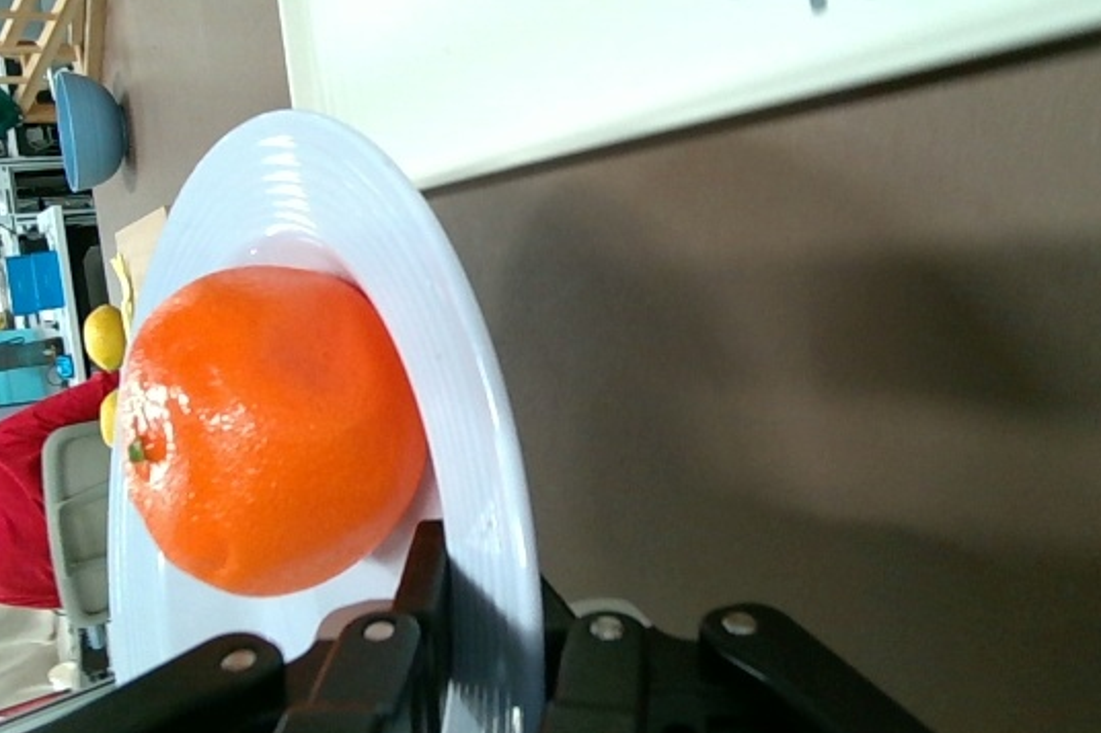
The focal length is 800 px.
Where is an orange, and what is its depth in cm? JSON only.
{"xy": [270, 426], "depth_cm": 15.8}
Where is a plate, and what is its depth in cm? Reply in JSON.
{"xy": [292, 189], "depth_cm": 18.7}
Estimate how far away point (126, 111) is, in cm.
86.7
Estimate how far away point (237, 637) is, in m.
0.112
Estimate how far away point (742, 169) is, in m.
0.192
